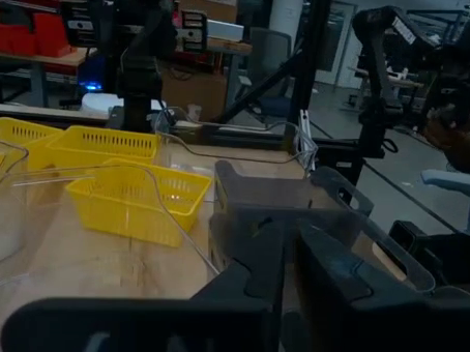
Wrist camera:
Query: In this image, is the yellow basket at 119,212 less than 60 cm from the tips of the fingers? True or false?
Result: true
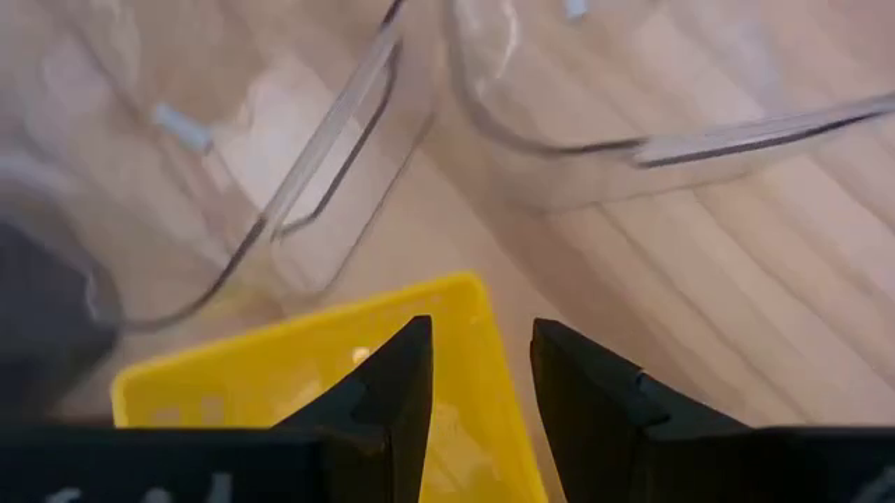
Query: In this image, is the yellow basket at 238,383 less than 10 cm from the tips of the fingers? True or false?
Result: false
